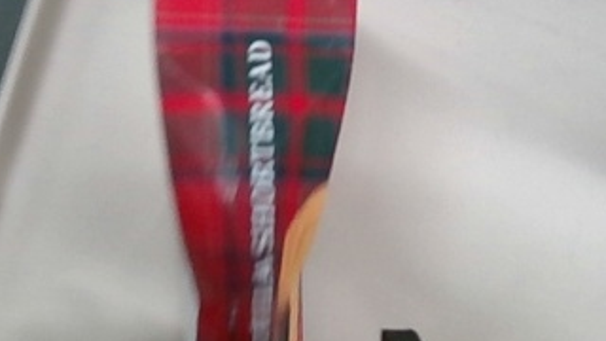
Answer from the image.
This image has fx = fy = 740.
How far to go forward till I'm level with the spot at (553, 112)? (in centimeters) 8.8 cm
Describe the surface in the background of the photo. It is a plain, pale, off-white surface with an edge visible at the left.
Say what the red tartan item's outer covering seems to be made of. It looks like a thin, slightly shiny printed packaging material, possibly plastic film.
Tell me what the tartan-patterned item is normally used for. It is food packaging, used to hold shortbread for eating as a snack.
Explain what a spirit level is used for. A spirit level is used to check whether a surface is perfectly horizontal or vertical.
